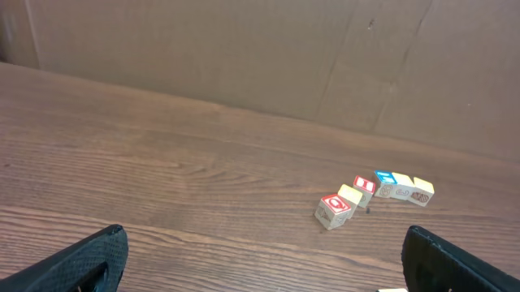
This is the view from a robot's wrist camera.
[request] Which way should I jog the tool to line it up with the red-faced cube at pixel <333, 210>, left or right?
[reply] right
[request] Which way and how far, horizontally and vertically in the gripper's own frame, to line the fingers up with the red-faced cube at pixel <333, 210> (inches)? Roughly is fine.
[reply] right: 4; down: 6
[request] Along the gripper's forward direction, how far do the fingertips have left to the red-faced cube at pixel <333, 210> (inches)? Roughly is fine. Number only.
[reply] 7
